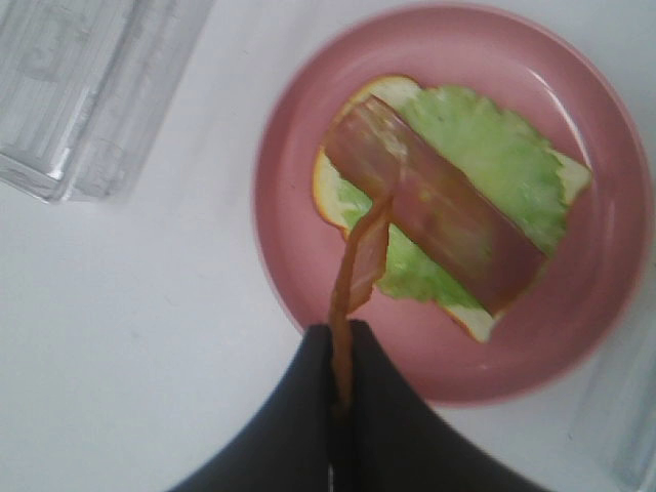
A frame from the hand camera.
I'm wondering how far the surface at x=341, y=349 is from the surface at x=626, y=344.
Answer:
24.5 centimetres
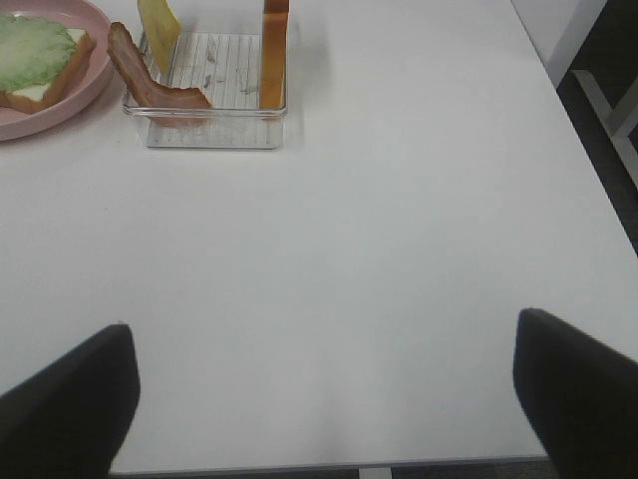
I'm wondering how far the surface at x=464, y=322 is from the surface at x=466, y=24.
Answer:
37.9 centimetres
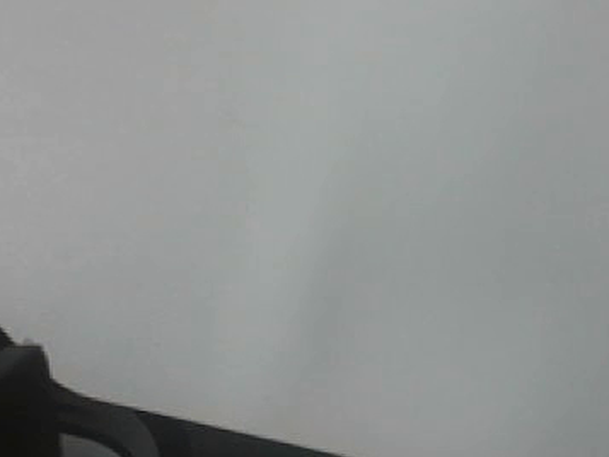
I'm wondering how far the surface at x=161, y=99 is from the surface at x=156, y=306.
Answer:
7.8 centimetres
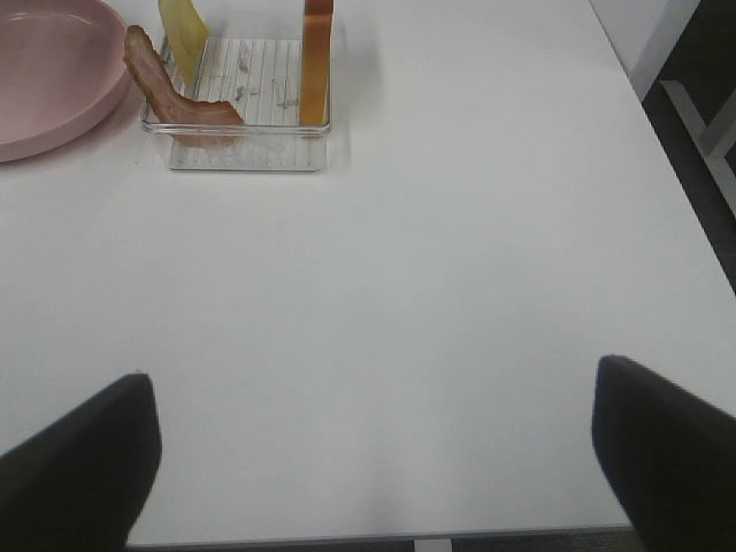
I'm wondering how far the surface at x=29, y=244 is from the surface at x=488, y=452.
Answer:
32.8 centimetres
